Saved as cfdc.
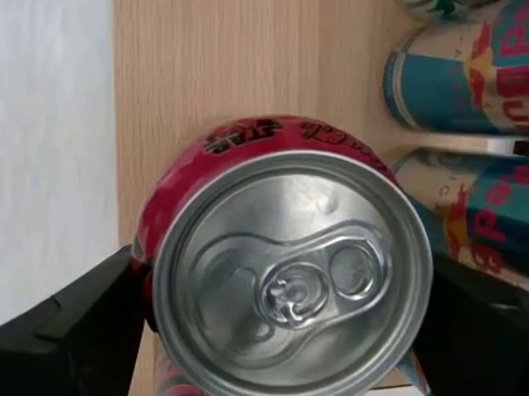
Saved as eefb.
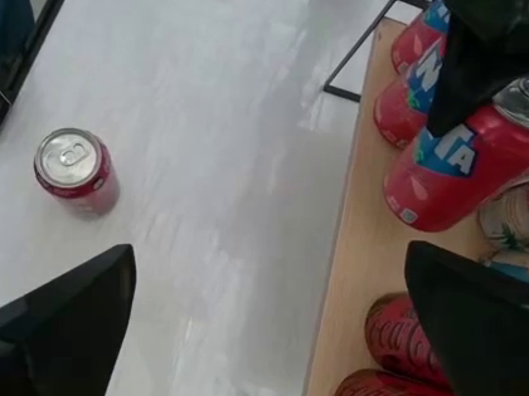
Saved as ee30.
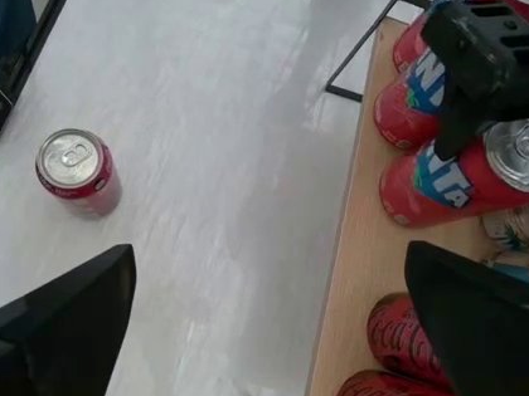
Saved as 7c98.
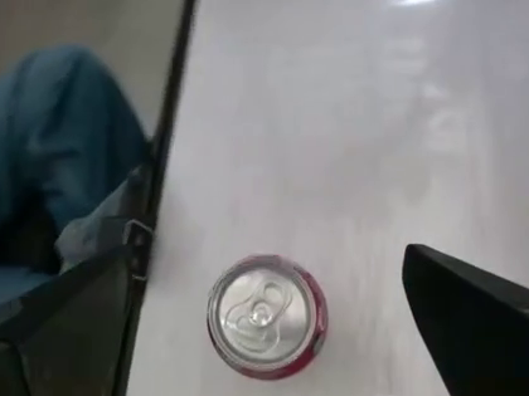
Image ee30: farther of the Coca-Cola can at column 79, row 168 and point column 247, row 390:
Point column 247, row 390.
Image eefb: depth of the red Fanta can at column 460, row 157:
10.0 inches.
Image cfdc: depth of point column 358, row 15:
8.2 inches.
